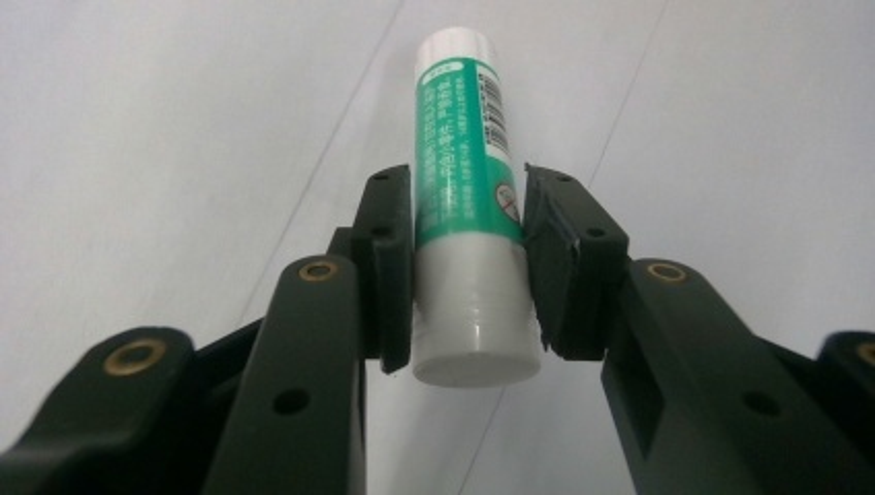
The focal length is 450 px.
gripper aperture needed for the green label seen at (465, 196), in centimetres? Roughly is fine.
2 cm
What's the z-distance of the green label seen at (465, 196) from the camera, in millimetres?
90 mm
